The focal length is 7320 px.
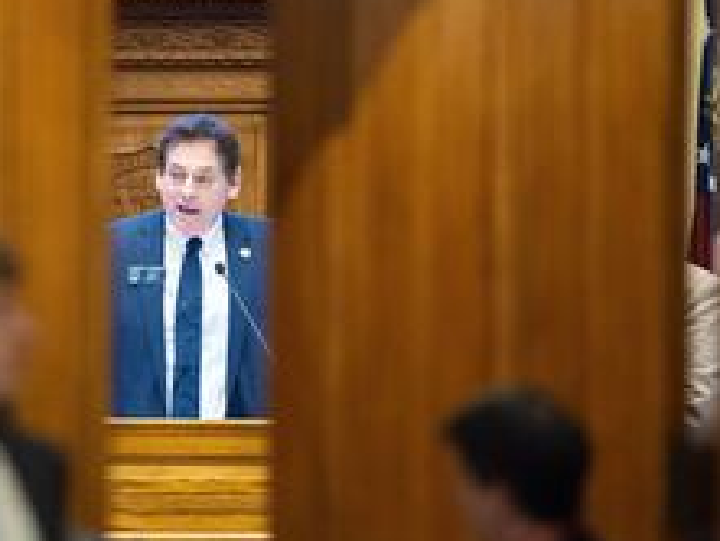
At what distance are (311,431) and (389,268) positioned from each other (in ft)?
0.89

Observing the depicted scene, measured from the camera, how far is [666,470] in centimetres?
1066

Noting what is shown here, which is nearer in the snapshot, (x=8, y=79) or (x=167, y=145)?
(x=8, y=79)

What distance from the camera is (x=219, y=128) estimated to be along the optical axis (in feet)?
58.5

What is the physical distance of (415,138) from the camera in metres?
10.8

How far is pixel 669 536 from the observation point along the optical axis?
10.7m

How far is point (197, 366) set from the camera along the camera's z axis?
1752 cm

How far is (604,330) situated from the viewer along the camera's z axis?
1070 cm

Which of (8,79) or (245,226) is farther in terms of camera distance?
(245,226)

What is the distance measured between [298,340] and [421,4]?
53 cm

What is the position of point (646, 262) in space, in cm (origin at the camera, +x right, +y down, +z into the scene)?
(42, -1, 1071)

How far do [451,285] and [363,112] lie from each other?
29 centimetres

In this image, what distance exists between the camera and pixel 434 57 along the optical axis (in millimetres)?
10768

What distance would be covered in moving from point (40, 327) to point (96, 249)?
5.9 inches

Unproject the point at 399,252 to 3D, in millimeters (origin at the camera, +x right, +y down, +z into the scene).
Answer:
(57, -26, 10771)

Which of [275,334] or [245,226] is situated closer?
[275,334]

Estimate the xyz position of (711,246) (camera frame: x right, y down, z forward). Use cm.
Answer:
(90, -6, 1886)

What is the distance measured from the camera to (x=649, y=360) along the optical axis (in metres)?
10.7

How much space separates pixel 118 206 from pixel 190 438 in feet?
11.4

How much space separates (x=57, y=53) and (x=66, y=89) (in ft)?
0.18

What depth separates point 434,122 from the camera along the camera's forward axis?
35.3 ft
